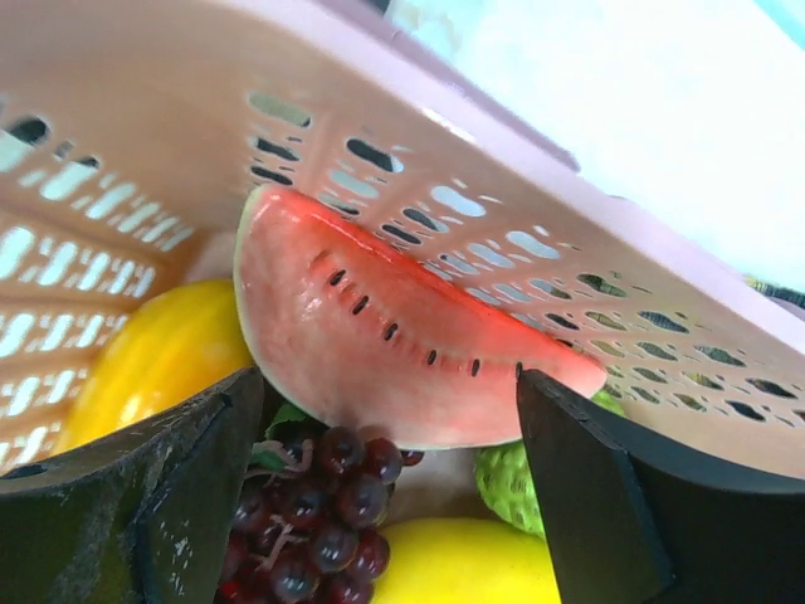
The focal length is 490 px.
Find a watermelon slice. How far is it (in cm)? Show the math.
Position in the image: (370, 342)
Endpoints: (349, 424), (434, 276)
Size in pixels = √((434 - 349)² + (424 - 276)²) = 171 px
Real size ≈ 6.3 cm
Distance = focal length × real size / size in pixels = 490 × 6.3 / 171 = 18.1 cm
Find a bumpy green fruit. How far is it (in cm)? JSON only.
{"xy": [505, 481], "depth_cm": 21.5}
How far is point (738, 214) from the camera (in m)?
0.321
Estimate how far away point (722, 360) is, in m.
0.138
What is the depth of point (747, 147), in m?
0.322
